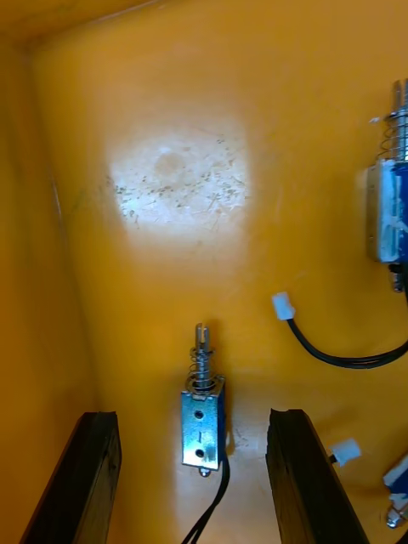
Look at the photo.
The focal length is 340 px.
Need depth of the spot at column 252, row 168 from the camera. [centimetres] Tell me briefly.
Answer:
It's about 11.5 centimeters away.
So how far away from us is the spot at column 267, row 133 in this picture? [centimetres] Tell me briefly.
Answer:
Close to 11.2 centimeters.
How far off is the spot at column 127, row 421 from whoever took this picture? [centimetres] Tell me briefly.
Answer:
Looks like 14.1 centimeters.
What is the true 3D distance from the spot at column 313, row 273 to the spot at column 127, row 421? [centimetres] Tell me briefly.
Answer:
It comes to 9.8 centimeters.
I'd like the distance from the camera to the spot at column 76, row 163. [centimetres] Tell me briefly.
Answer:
Somewhere near 12.9 centimeters.
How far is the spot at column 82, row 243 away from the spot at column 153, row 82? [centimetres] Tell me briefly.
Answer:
Straight line: 6.5 centimeters.
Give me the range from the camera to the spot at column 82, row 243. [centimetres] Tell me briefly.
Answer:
Approximately 13.3 centimeters.
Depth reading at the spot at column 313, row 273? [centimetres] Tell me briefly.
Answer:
The camera is 11.5 centimeters from the spot at column 313, row 273.
